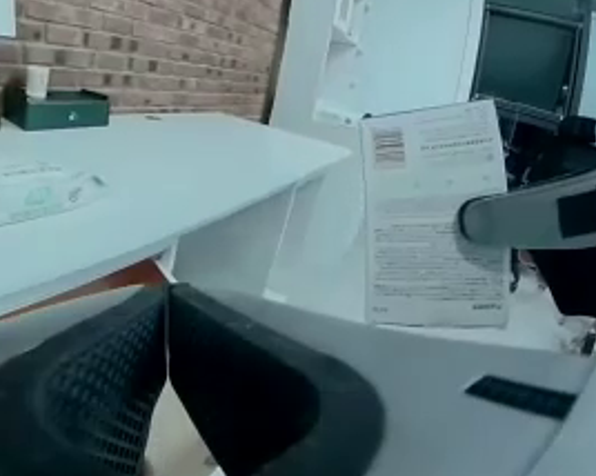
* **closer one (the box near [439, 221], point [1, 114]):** The box near [439, 221]
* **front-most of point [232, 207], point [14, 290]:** Point [14, 290]
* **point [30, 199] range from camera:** 29.7 cm
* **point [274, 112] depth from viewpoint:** 192.1 cm
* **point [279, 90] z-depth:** 186.1 cm
